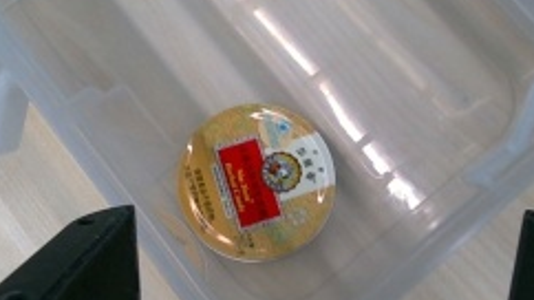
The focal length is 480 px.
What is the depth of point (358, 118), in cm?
24.3
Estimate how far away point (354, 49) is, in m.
0.249
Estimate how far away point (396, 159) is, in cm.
24.0
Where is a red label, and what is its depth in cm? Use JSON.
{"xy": [257, 184], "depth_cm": 20.9}
